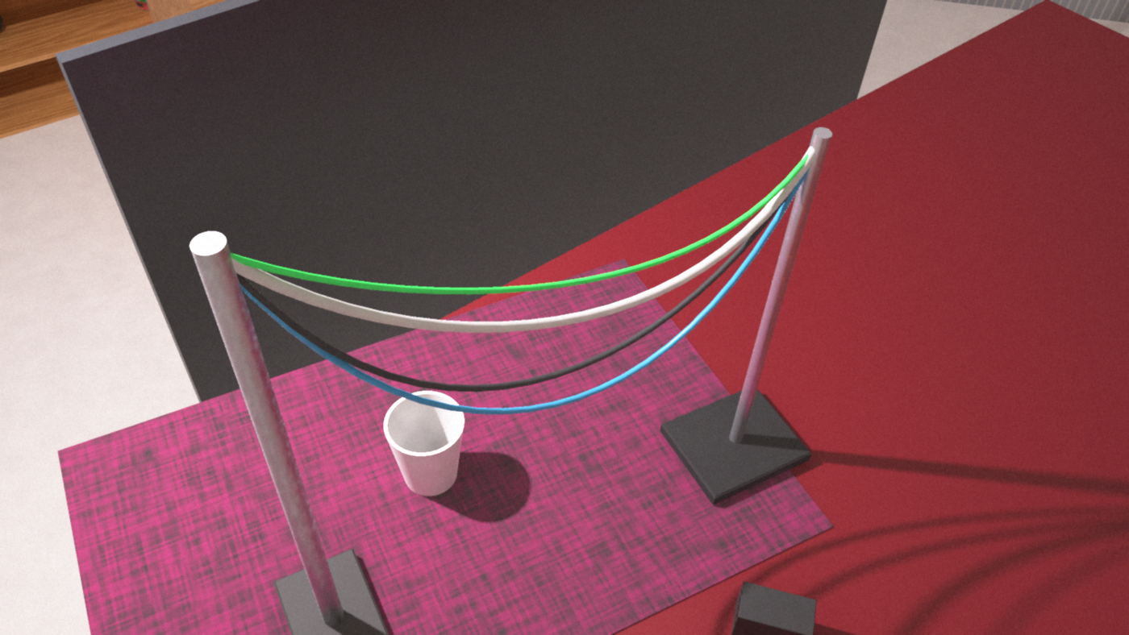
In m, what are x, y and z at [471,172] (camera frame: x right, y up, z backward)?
(-0.139, 0.217, -1.412)

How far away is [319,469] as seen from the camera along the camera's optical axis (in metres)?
0.930

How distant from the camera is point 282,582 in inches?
32.77

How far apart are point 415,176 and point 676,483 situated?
63.6 centimetres

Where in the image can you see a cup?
[425,437]

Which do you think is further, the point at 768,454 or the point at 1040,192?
the point at 1040,192

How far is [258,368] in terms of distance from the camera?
558mm

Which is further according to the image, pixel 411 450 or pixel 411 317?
pixel 411 450

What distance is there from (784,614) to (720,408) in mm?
238

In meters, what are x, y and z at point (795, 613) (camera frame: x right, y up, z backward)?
(0.196, -0.252, -0.802)

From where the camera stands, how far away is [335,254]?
4.380 feet

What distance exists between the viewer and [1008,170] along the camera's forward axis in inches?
50.89

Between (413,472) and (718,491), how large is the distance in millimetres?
292

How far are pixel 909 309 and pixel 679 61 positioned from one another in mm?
661

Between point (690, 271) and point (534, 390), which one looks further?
point (534, 390)

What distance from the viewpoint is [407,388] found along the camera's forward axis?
100.2 cm

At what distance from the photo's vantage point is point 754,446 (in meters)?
0.947

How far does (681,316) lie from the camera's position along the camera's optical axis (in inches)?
42.83
